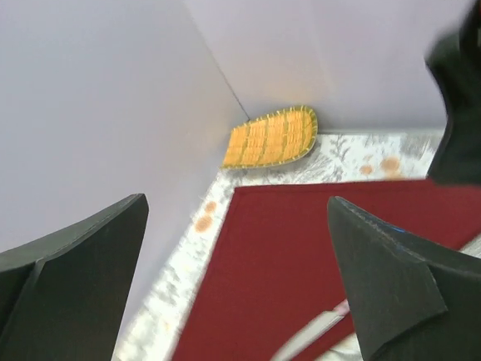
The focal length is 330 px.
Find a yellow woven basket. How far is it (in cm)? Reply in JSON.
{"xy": [277, 137], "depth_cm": 71.6}
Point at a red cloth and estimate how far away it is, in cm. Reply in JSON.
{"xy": [272, 277], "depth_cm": 50.2}
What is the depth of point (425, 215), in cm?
46.0
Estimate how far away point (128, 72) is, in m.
0.565
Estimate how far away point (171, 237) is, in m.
0.651
